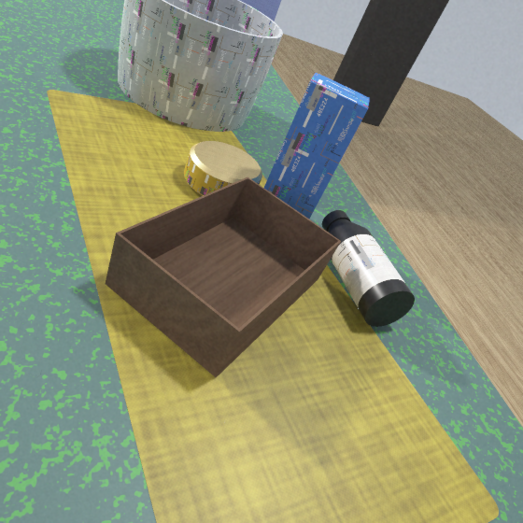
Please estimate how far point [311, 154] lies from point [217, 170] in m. 0.100
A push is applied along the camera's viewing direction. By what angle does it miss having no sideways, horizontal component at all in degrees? 54
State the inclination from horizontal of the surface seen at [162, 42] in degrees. 88
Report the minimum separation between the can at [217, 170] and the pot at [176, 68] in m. 0.088
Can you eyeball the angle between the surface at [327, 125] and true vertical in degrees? 0
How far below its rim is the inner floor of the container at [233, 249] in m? 0.050
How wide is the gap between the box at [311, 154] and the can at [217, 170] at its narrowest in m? 0.007
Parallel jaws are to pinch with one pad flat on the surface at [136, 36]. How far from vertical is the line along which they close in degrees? 88
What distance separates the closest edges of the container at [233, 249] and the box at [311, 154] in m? 0.039
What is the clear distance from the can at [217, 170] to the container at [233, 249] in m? 0.017
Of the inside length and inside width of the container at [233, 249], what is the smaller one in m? 0.110
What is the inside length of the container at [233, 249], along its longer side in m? 0.168
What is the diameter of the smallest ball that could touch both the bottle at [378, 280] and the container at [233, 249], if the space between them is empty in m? 0.016
